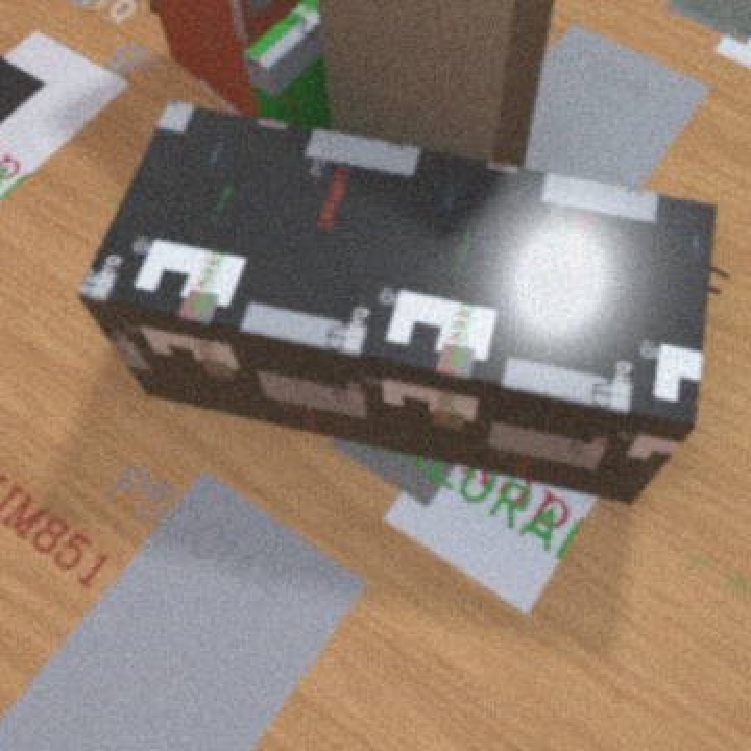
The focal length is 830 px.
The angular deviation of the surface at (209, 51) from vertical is 0 deg.
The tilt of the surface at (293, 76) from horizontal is 90 deg.
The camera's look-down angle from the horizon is 64 deg.
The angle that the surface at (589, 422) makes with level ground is 90 deg.
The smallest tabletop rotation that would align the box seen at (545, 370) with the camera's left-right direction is 14 deg.
